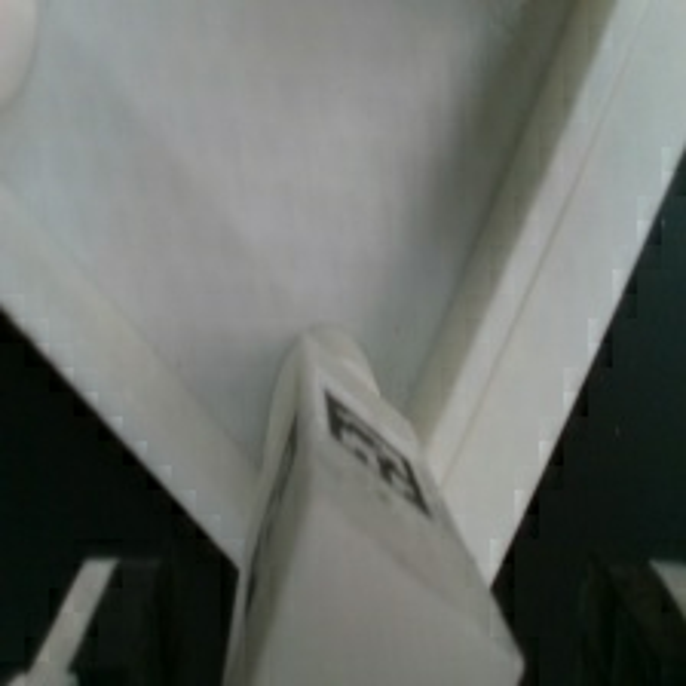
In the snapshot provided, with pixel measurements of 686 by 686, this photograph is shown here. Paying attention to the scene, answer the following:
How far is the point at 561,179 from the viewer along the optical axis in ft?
0.395

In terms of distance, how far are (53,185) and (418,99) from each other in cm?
10.3

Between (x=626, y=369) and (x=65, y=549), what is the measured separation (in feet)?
0.584

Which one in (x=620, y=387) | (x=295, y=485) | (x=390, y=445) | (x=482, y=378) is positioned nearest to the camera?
(x=295, y=485)

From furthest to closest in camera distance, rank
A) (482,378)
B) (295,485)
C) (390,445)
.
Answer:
(482,378) > (390,445) > (295,485)

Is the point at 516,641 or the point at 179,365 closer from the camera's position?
the point at 179,365

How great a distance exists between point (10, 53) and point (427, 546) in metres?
0.129

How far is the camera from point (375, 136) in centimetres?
14.0

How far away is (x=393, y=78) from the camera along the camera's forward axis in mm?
139

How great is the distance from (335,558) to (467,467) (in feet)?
0.242

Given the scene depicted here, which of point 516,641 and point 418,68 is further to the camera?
point 516,641

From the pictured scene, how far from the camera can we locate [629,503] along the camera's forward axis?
163 millimetres

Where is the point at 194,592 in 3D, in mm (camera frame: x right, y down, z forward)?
(-48, 45, 151)

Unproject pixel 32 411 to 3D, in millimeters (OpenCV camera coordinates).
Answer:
(-91, 12, 141)

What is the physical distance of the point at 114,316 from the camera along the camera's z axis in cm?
13.5

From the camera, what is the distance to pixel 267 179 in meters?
0.139

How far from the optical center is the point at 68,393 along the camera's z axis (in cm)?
14.1

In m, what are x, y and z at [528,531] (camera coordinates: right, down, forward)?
(0.060, 0.036, 0.160)

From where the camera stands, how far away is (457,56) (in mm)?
140

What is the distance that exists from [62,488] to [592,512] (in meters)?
0.167

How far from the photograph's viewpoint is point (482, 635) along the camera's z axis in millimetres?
62

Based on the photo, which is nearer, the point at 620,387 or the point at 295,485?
the point at 295,485

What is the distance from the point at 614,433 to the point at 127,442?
147 millimetres
